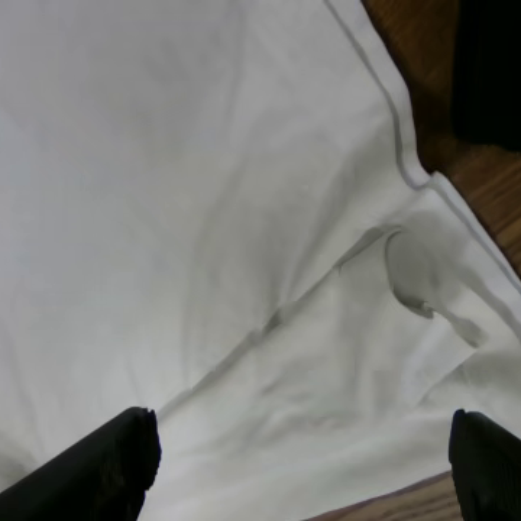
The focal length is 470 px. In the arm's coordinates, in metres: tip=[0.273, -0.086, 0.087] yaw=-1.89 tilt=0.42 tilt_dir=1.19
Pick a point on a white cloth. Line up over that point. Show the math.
White cloth: at (136, 207)
Where the gripper would land: (413, 257)
Gap right in the picture ≈ -0.136 m
Gap up in the picture ≈ 0.001 m
Picture right, in the arm's axes = (cos(yaw), sin(yaw)) = (cos(-1.89), sin(-1.89)) = (-0.314, -0.949)
Picture up, in the arm's axes = (-sin(yaw), cos(yaw)) = (0.949, -0.314)
Move = gap right × picture right + gap up × picture up = -0.136 × (-0.314, -0.949) + 0.001 × (0.949, -0.314) = (0.044, 0.129) m
Goal = tip + move = (0.273, -0.086) + (0.044, 0.129) = (0.317, 0.043) m
Length of the move = √(0.044² + 0.129²) = 0.136 m
Lined up already (within 0.02 m)? 0.136 ≥ 0.02, so no
